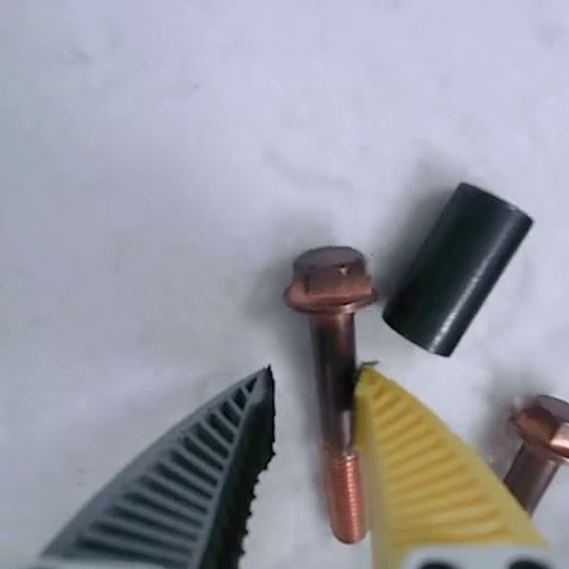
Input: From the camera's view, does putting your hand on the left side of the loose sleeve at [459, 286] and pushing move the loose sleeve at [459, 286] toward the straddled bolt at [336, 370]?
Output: no
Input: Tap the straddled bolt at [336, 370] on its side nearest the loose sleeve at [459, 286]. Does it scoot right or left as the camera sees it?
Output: left
